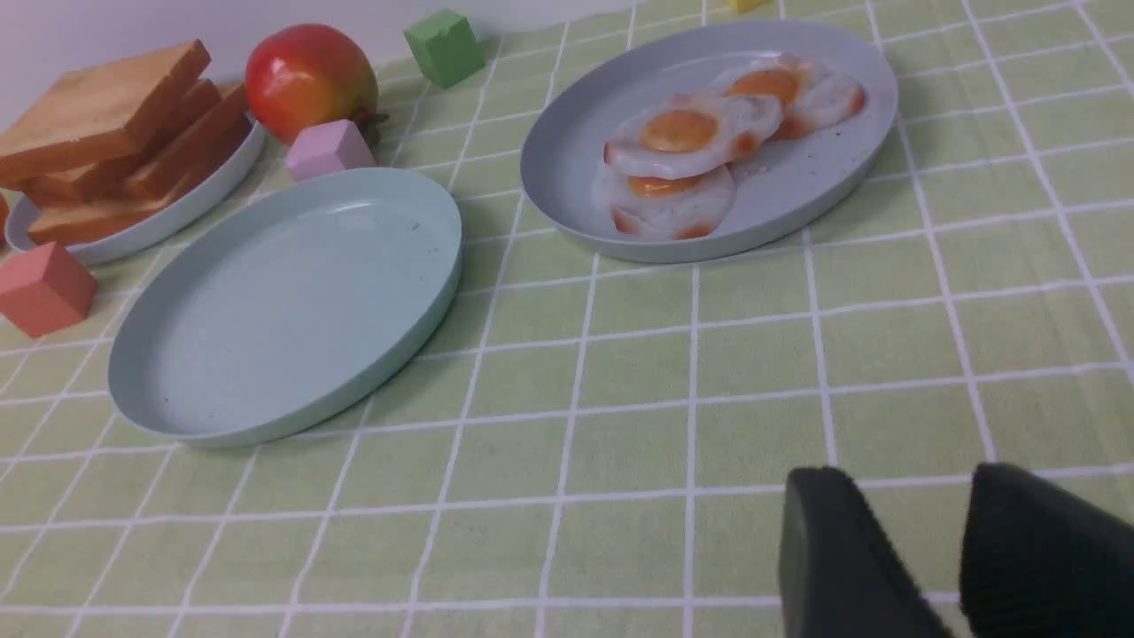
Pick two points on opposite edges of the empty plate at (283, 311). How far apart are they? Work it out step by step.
Actual span: about 18.3 cm
Edges: (128, 419), (455, 201)
Span in pixels = sqrt((455 - 128)^2 + (419 - 201)^2) = 393 px
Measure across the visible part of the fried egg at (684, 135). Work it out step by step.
Actual span: about 8.7 cm
Edges: (604, 152), (782, 115)
Span in pixels = sqrt((782 - 604)^2 + (152 - 115)^2) = 182 px
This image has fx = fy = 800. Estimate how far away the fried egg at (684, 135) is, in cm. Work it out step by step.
Distance from the camera = focal length * actual span / span in pixels = 800 * 8.7 / 182 = 38.2 cm
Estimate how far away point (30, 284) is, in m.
0.45
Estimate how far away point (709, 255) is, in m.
0.35
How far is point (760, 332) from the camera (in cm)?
31.8
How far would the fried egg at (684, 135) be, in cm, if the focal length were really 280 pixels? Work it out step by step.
Distance from the camera = focal length * actual span / span in pixels = 280 * 8.7 / 182 = 13.4 cm
